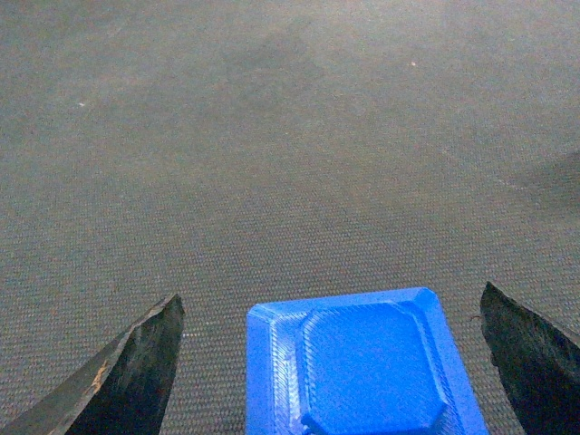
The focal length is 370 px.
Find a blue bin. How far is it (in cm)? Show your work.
Location: (353, 364)
Edge pixels: (247, 361), (460, 361)
Size in pixels = 460 - 247 = 213 px
True size ≈ 4.4 cm
Depth = focal length × true size / size in pixels = 370 × 4.4 / 213 = 7.6 cm
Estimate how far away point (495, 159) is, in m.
0.220
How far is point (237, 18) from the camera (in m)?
0.424
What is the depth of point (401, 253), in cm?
18.0
